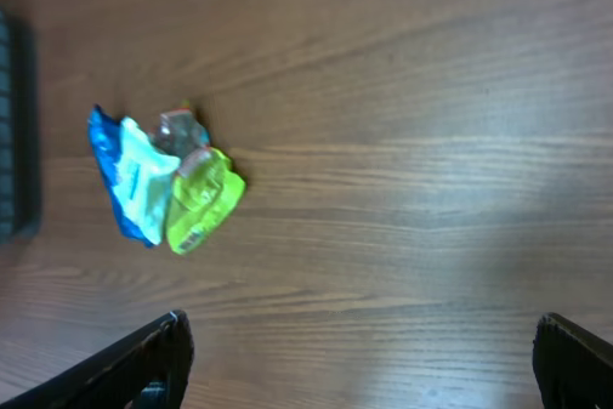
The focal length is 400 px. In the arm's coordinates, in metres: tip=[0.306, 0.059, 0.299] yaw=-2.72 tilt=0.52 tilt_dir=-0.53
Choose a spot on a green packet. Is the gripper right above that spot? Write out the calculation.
Green packet: at (209, 188)
Spot straight below the gripper: (462, 220)
Error right in the image ≈ -0.281 m
Error up in the image ≈ 0.030 m
Image right, in the arm's axes = (cos(yaw), sin(yaw)) = (cos(-2.72), sin(-2.72)) = (-0.912, -0.409)
Image up, in the arm's axes = (-sin(yaw), cos(yaw)) = (0.409, -0.912)
Move = error right * image right + error up * image up = -0.281 * (-0.912, -0.409) + 0.030 * (0.409, -0.912) = (0.269, 0.088) m
Goal = tip + move = (0.306, 0.059) + (0.269, 0.088) = (0.575, 0.147) m
Distance to move = sqrt(0.269^2 + 0.088^2) = 0.283 m
Lined up (within 0.02 m)? 0.283 >= 0.02, so no
